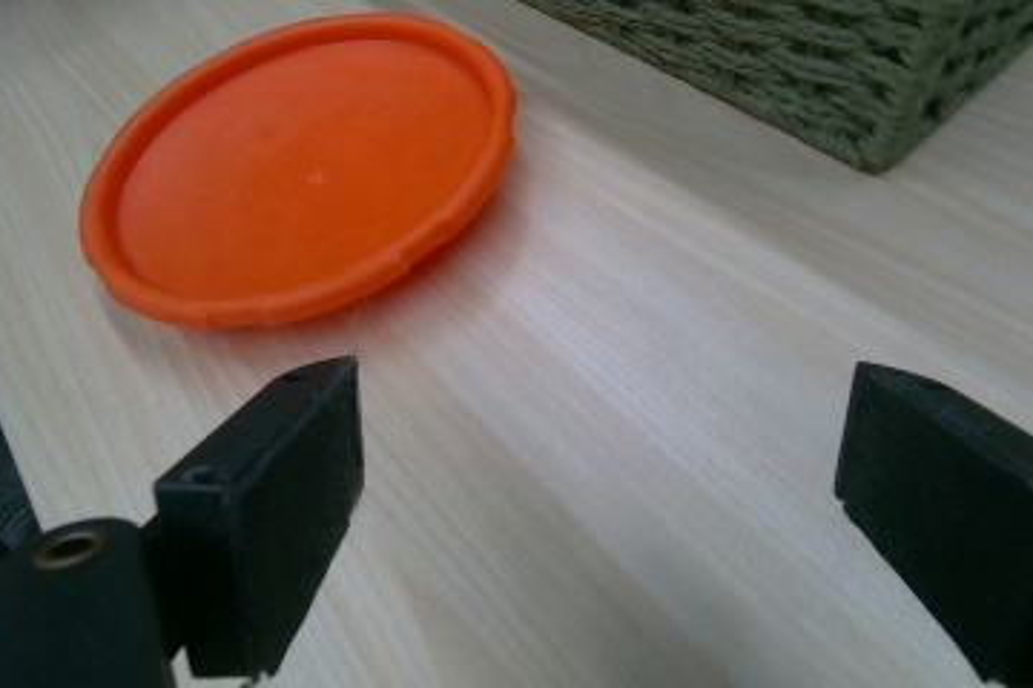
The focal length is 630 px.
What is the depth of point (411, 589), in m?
0.149
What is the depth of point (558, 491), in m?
0.156
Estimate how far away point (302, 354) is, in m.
0.191
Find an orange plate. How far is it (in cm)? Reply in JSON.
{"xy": [299, 167], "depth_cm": 22.8}
